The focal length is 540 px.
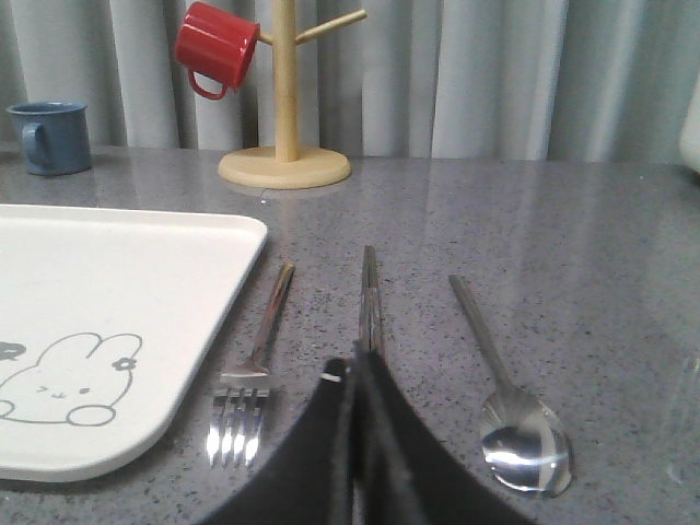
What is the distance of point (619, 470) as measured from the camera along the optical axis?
8.48 inches

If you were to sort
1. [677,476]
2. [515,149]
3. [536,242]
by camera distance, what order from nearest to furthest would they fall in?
1. [677,476]
2. [536,242]
3. [515,149]

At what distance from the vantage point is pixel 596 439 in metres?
0.231

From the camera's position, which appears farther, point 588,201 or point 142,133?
point 142,133

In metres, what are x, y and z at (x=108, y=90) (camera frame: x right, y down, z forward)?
(-0.310, -0.208, 0.708)

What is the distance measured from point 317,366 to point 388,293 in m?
0.090

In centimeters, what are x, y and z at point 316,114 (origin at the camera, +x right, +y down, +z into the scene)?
(-3.7, -16.8, 66.8)

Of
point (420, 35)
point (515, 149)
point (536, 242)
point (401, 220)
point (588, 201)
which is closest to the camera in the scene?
point (536, 242)

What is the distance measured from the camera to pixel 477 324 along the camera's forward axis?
307mm

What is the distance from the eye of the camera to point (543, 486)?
0.207 metres

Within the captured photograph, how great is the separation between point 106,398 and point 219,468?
71 millimetres

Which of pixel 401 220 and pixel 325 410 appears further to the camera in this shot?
pixel 401 220

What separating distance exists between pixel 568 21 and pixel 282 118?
34.8 centimetres

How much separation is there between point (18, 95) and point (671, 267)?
76.5 centimetres

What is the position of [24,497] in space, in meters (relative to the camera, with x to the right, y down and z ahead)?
(-0.118, 0.090, 0.198)

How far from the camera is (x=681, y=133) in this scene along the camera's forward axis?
60.2 cm

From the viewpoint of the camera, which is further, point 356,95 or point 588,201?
point 356,95

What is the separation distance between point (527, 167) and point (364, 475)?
62.1cm

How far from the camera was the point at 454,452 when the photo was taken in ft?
0.728

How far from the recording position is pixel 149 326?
304 millimetres

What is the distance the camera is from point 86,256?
387mm

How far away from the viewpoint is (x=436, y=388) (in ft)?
0.853

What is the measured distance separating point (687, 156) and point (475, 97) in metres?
0.238
